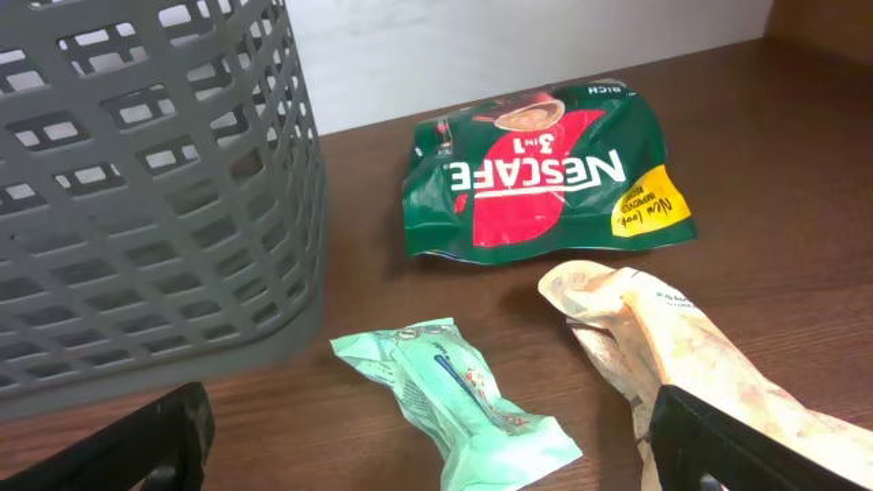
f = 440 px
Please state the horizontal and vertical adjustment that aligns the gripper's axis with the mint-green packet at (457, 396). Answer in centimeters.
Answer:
right 1.2, then down 8.5
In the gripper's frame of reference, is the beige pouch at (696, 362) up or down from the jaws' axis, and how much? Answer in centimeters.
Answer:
down 7.3
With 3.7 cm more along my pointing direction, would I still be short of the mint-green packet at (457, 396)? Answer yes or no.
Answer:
yes
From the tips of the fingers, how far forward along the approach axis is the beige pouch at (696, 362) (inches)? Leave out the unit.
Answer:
4.1
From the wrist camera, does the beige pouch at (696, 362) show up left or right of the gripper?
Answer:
right
